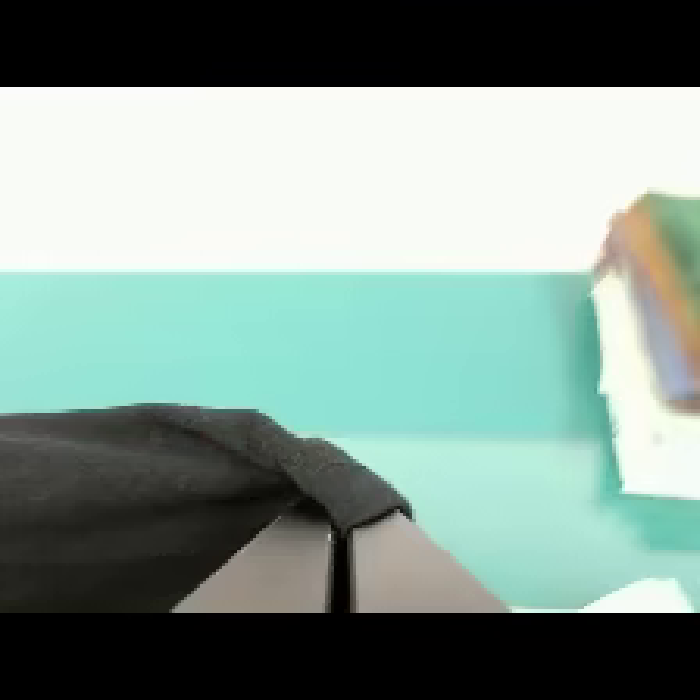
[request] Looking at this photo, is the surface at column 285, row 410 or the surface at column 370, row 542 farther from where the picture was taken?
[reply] The surface at column 285, row 410 lies farther out.
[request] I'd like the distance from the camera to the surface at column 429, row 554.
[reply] 4.8 in.
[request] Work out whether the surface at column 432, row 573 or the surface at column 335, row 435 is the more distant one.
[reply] It's the surface at column 335, row 435.
